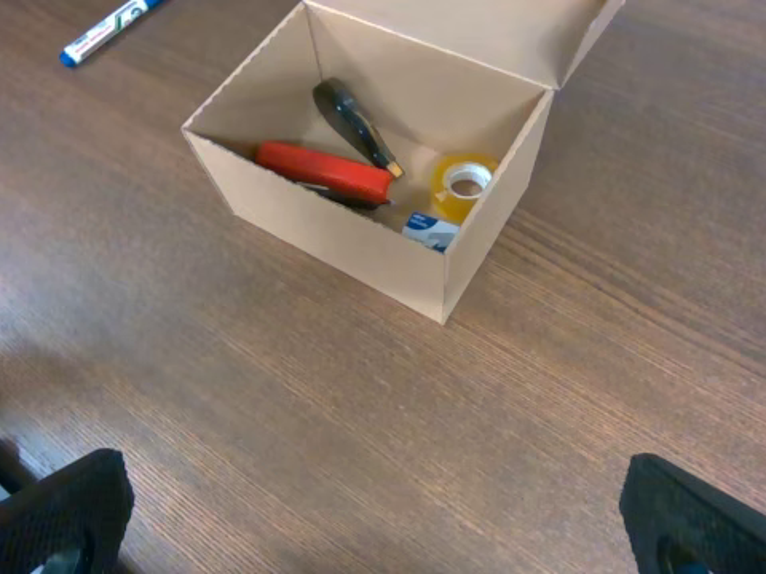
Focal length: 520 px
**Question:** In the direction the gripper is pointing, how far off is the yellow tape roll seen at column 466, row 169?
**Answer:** approx. 12.8 in

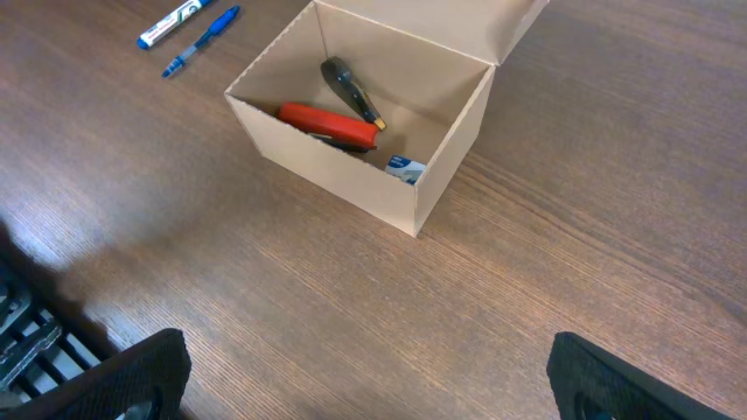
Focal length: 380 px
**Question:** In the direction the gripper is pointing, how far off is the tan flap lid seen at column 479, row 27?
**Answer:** approx. 12.1 in

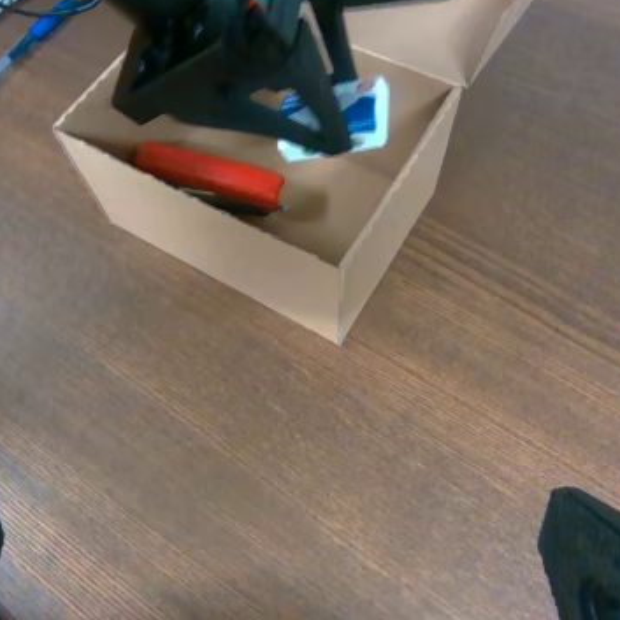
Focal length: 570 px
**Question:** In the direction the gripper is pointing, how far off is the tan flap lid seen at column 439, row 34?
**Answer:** approx. 11.8 in

